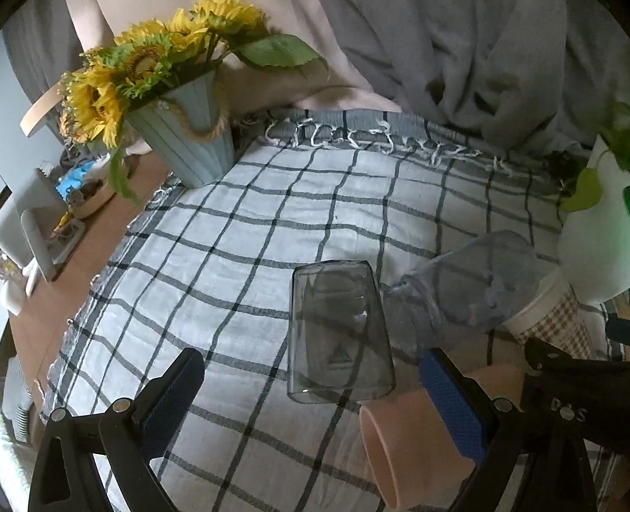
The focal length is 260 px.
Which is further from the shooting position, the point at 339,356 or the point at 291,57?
the point at 291,57

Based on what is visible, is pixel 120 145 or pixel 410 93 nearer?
pixel 120 145

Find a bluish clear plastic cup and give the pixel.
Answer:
[465, 284]

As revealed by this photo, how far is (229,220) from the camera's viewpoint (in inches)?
11.93

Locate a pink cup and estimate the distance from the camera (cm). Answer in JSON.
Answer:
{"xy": [413, 438], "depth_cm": 9.6}

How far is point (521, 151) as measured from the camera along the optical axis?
0.865ft

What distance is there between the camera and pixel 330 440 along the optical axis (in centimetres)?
15.4

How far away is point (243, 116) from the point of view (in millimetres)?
395

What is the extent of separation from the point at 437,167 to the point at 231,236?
27.4 cm

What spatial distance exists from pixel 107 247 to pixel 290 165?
32.1 centimetres

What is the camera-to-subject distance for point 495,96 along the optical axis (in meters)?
0.226

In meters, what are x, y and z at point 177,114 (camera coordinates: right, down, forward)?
(-0.159, -0.170, 0.246)

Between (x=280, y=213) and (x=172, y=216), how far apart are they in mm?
159

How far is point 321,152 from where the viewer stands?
36.0 cm

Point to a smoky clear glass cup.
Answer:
[338, 330]

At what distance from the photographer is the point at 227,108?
28.9 centimetres

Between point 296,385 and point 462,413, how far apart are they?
0.310 feet

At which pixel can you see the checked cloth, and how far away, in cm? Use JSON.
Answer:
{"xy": [229, 250], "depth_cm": 27.4}

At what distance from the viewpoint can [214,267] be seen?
262mm

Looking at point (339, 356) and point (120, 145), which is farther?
point (120, 145)

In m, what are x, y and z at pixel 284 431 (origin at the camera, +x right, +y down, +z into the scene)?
(-0.022, 0.128, 0.162)
